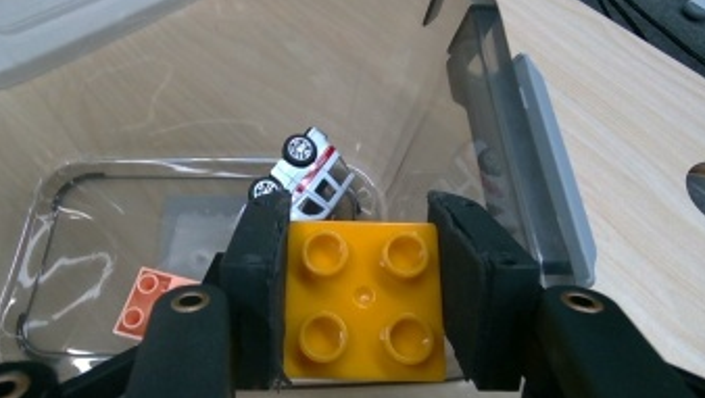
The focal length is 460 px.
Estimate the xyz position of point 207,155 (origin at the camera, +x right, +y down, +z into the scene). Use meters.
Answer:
(-0.087, -0.026, 0.267)

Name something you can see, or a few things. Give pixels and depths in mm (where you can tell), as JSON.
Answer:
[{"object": "yellow four-stud brick", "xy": [363, 301], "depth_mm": 90}, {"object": "salmon brick", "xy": [149, 299]}, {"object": "white toy car", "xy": [307, 171], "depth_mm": 216}, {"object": "clear plastic bin", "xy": [493, 126]}]

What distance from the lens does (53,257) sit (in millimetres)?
228

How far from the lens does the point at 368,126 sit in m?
0.290

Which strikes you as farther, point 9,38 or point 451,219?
point 9,38

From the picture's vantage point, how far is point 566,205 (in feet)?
0.481

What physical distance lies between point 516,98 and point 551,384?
0.314 ft

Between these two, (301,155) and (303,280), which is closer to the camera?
(303,280)

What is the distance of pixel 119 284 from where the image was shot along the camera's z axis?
226 millimetres

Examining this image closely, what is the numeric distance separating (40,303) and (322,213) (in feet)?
0.489

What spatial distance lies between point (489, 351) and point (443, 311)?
1.5 centimetres

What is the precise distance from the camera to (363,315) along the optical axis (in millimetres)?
89

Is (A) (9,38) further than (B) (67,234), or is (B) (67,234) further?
(A) (9,38)

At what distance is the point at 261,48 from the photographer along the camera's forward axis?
311mm

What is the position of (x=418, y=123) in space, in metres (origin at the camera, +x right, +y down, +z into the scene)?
(0.029, -0.034, 0.209)

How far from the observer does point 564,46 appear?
34.4 cm

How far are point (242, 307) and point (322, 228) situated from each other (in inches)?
1.05

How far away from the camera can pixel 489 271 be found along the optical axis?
74 millimetres
